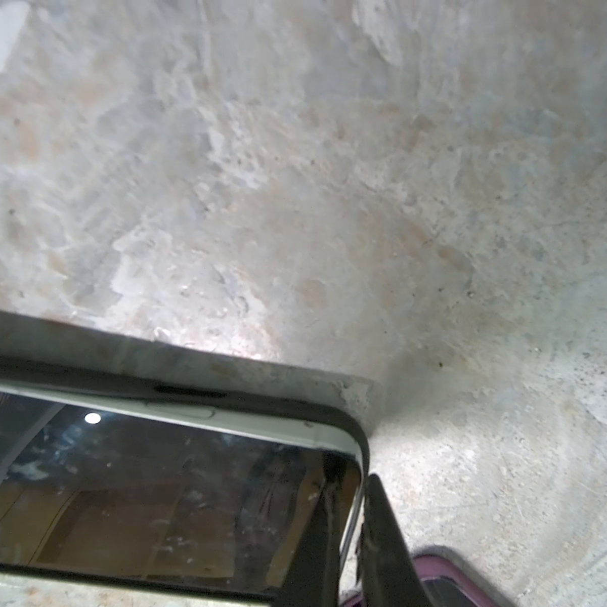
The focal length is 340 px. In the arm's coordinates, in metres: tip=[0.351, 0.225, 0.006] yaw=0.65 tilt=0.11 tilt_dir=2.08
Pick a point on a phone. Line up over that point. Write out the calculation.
Phone: pixel (23, 466)
Where the gripper would land: (345, 462)
Gap right in the image: about -0.096 m
Gap up in the image: about 0.000 m
Image right, in the arm's axes = (cos(yaw), sin(yaw)) = (cos(0.65), sin(0.65)) = (0.796, 0.605)
Image up, in the arm's axes = (-sin(yaw), cos(yaw)) = (-0.605, 0.796)
Move = gap right * image right + gap up * image up = -0.096 * (0.796, 0.605) + 0.000 * (-0.605, 0.796) = (-0.076, -0.058) m
New position = tip + move = (0.351, 0.225) + (-0.076, -0.058) = (0.275, 0.167) m
Distance to move = sqrt((-0.076)^2 + (-0.058)^2) = 0.096 m
Lined up already (within 0.02 m)? 0.096 >= 0.02, so no
